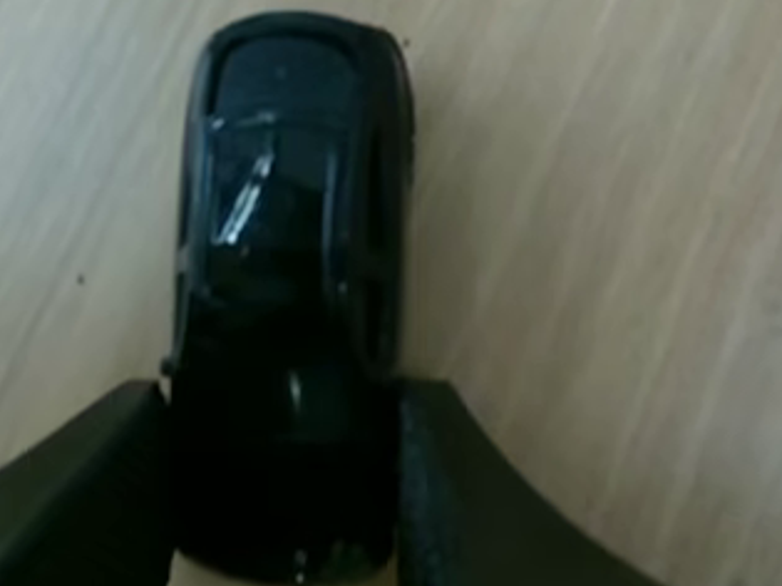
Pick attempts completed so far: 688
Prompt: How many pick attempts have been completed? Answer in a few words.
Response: 688 pick attempts

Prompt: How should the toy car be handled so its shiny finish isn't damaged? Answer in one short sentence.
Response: Hold it gently by its sides and avoid scraping it along the surface.

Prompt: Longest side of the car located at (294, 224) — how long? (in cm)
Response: 6.6 centimeters

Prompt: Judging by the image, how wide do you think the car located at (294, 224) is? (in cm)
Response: 2.6 centimeters

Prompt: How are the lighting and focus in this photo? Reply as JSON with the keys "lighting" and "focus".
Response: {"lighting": "dim", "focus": "blurry"}

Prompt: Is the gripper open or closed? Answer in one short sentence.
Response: Its jaws are closed in against the two sides of the toy car.

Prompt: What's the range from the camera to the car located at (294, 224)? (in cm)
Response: 11.0 centimeters

